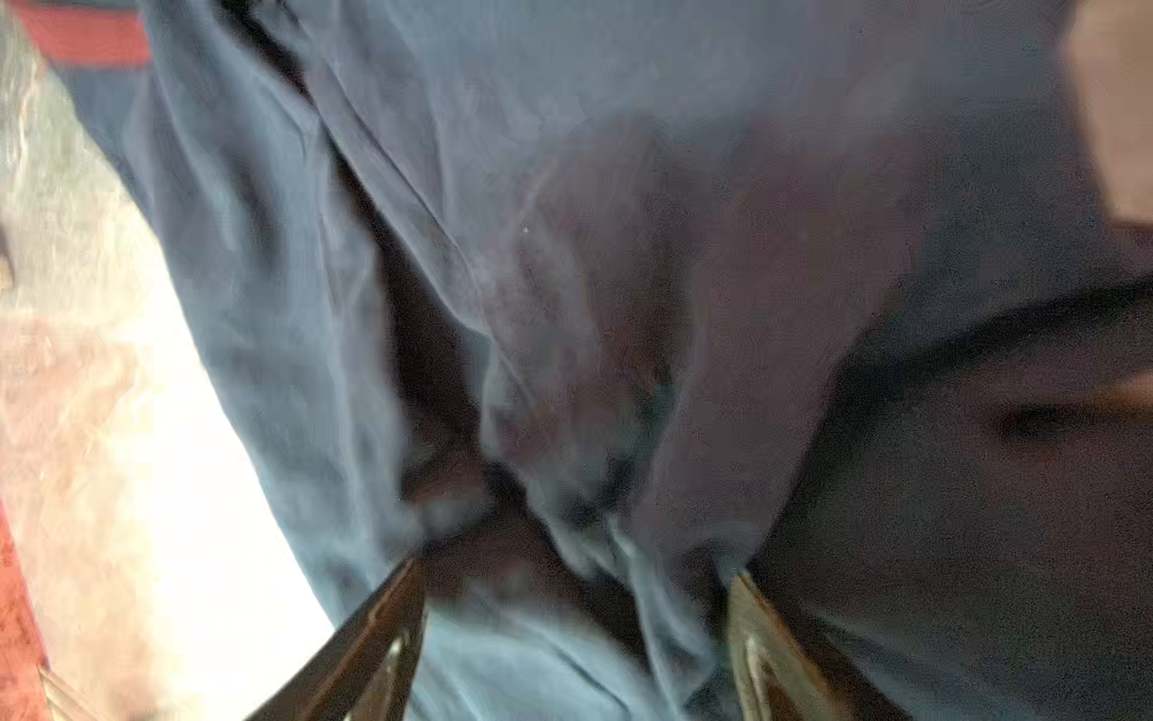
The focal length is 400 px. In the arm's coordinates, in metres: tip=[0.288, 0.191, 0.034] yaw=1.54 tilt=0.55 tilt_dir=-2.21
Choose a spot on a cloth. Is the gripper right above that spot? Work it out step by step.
Cloth: at (486, 349)
Spot straight below the gripper: (588, 561)
Error right in the picture: about -0.034 m
Error up in the picture: about 0.048 m
Picture right, in the arm's axes = (cos(yaw), sin(yaw)) = (cos(1.54), sin(1.54)) = (0.031, 1.000)
Picture up, in the arm's axes = (-sin(yaw), cos(yaw)) = (-1.000, 0.031)
Move = error right * picture right + error up * picture up = -0.034 * (0.031, 1.000) + 0.048 * (-1.000, 0.031) = (-0.049, -0.033) m
Goal = tip + move = (0.288, 0.191) + (-0.049, -0.033) = (0.239, 0.158) m
Length of the move = sqrt((-0.049)^2 + (-0.033)^2) = 0.059 m
Lined up (within 0.02 m)? 0.059 >= 0.02, so no
